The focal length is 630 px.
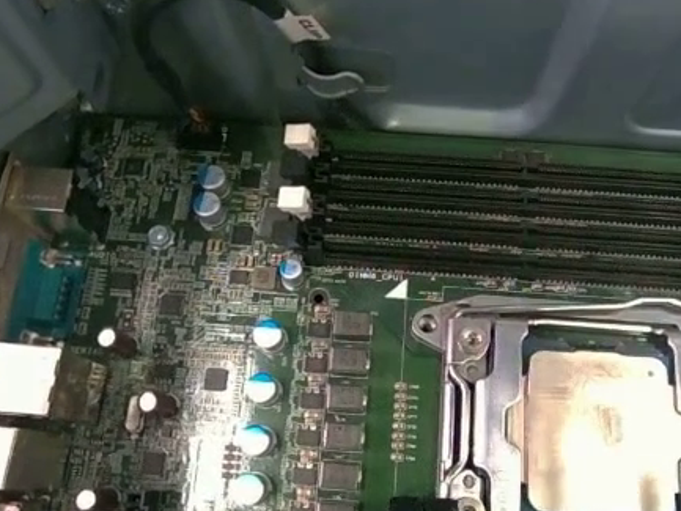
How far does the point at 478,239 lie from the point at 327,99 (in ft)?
0.204

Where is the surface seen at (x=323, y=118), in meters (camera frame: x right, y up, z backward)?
(-0.005, 0.043, -0.201)

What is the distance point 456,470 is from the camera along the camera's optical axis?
6.31 inches

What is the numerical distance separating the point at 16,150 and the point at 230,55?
0.062 m

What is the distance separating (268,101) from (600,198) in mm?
106

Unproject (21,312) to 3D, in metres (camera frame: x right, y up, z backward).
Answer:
(-0.087, -0.016, -0.175)

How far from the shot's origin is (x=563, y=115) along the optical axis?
18.8 centimetres

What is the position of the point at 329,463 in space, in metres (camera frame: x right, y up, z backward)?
(-0.003, -0.055, -0.163)

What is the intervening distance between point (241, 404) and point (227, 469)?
0.058 feet

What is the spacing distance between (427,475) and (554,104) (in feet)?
0.373

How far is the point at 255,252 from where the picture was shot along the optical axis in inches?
7.46

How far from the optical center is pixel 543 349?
0.169 m

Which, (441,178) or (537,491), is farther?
(441,178)

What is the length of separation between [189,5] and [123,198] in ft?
0.216

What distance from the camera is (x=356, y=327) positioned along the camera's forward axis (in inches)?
6.81

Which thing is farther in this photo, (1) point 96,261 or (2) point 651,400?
(1) point 96,261

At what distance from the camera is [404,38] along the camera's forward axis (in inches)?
6.59

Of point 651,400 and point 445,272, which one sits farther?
point 445,272

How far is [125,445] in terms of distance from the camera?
0.565ft

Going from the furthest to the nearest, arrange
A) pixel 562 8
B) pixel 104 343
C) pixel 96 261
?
pixel 96 261 → pixel 104 343 → pixel 562 8

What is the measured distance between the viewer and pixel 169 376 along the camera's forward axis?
0.583 feet

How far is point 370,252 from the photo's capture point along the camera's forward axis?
7.26 inches

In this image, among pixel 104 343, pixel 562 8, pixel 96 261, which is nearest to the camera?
pixel 562 8
